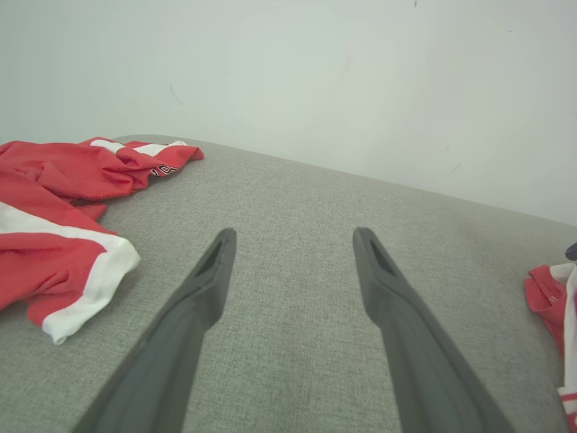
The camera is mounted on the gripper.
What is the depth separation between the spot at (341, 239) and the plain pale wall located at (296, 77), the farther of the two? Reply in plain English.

Behind the spot at (341, 239), at a greater camera distance, sits the plain pale wall located at (296, 77), by 10.6 inches.

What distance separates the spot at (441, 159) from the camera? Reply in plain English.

The z-distance from the camera to the spot at (441, 159) is 22.7 inches.

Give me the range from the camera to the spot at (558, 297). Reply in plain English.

The camera depth at the spot at (558, 297) is 8.7 inches.

